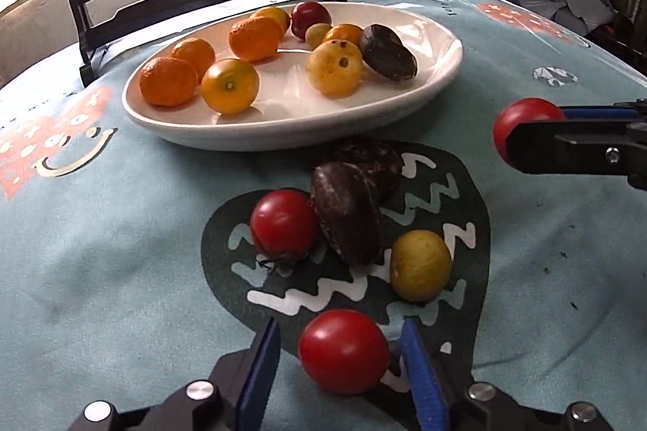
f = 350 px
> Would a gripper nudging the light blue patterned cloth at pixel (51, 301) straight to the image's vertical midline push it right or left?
right
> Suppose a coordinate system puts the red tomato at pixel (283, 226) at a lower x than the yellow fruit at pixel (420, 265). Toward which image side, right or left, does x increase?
right
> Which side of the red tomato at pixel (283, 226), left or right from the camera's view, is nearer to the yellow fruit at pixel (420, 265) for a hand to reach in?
right
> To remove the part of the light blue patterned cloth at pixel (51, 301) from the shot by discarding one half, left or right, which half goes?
left
